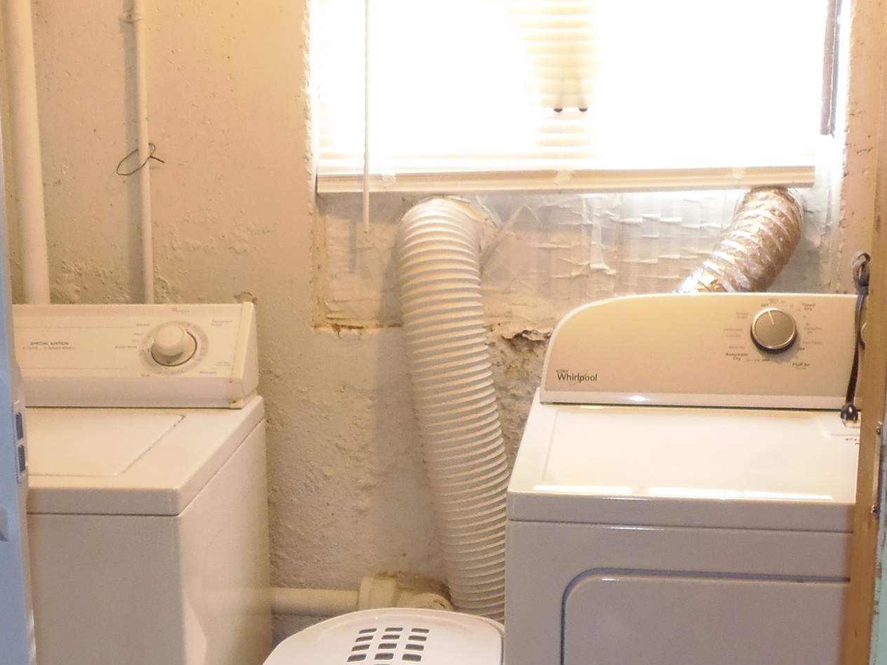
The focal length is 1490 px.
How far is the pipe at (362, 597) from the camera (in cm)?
274.0
